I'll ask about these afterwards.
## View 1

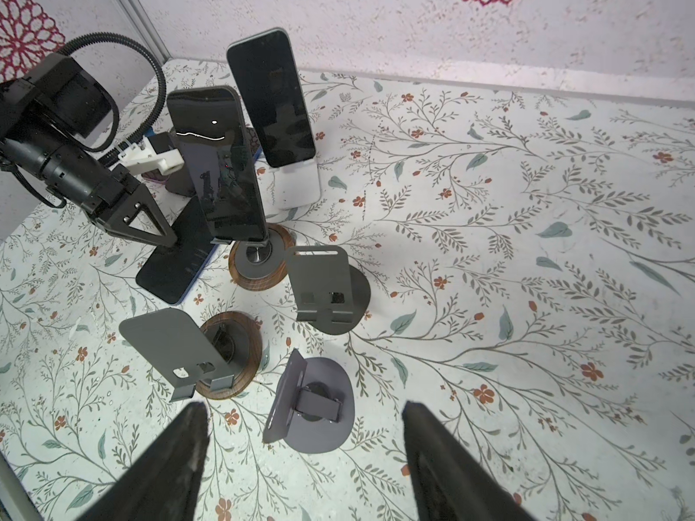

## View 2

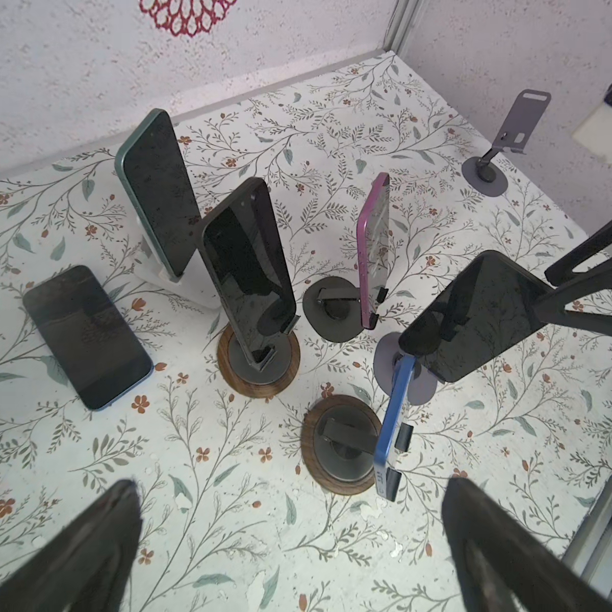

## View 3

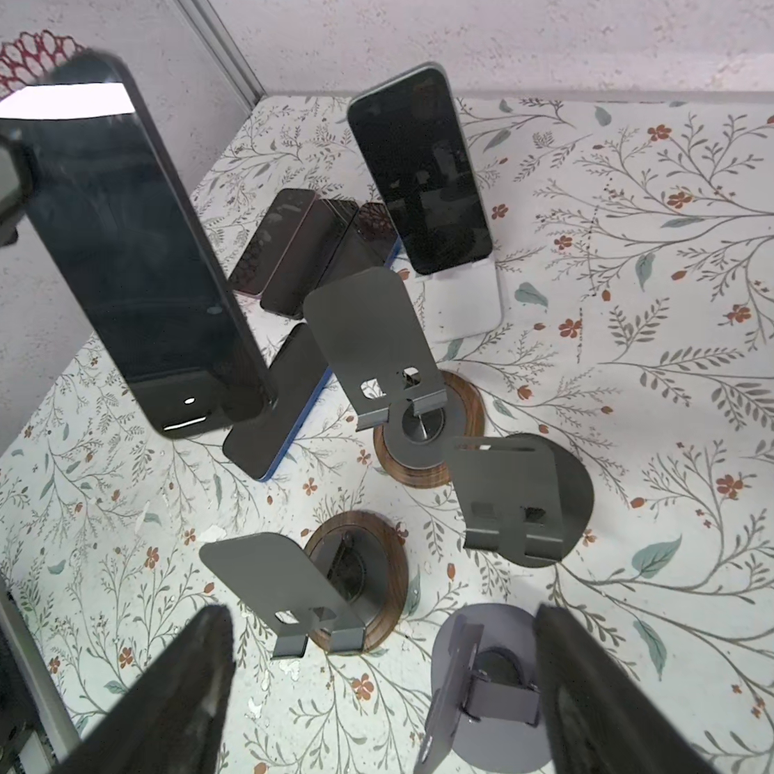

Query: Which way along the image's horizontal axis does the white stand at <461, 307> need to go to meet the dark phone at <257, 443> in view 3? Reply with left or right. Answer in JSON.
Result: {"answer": "left"}
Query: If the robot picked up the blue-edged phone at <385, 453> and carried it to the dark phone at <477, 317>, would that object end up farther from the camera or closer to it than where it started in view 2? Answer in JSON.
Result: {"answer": "farther"}
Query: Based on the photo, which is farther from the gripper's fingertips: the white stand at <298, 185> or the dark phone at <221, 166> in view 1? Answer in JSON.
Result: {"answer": "white stand"}
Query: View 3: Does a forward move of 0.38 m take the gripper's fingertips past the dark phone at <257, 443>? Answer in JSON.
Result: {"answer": true}
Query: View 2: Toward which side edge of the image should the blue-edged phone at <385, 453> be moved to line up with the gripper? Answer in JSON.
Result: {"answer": "left"}
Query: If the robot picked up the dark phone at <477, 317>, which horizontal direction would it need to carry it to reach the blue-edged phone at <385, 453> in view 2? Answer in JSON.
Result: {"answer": "left"}
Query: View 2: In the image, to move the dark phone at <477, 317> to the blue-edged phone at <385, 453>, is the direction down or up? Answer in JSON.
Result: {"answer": "down"}
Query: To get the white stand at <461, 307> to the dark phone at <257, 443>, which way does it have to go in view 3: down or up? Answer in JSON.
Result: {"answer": "down"}
